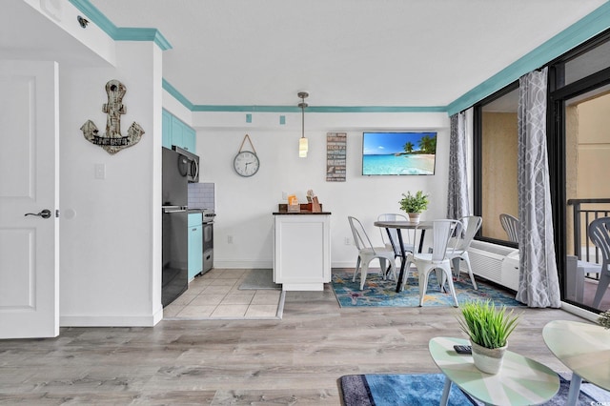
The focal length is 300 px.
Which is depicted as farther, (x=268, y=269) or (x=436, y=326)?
(x=268, y=269)

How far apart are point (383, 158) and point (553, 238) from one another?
243 centimetres

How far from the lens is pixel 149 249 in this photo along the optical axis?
252cm

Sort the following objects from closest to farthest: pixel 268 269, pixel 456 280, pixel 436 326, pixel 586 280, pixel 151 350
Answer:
pixel 151 350 < pixel 436 326 < pixel 586 280 < pixel 456 280 < pixel 268 269

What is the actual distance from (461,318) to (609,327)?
141 centimetres

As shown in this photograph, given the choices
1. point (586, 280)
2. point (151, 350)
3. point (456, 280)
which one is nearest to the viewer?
point (151, 350)

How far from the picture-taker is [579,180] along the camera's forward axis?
2812 millimetres

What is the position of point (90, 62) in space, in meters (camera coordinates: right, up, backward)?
(-1.73, 1.13, -2.40)

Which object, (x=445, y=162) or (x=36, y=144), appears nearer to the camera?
(x=36, y=144)

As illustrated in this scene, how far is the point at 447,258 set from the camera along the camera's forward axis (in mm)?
3189

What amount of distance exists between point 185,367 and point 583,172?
3.72 m

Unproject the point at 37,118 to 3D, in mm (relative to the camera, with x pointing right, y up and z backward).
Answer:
(-2014, 635, -2242)

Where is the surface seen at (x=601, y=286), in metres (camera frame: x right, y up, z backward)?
(2.55, -0.72, -2.56)

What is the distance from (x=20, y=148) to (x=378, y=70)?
3306 mm

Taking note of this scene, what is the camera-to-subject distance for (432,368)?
1.87 m

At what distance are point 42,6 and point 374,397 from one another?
116 inches

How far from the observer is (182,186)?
337 centimetres

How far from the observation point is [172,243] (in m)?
3.03

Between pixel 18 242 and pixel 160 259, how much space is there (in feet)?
3.22

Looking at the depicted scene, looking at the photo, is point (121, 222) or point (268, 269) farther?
point (268, 269)

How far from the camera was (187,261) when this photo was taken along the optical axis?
3.44 m

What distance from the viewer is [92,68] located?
97.7 inches

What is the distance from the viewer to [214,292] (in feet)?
11.3
